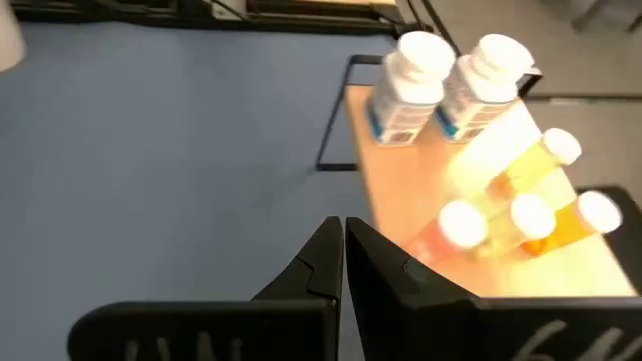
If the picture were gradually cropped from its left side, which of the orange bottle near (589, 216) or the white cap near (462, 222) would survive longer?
The orange bottle.
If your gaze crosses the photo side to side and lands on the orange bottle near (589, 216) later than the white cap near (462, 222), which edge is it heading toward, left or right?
Right.
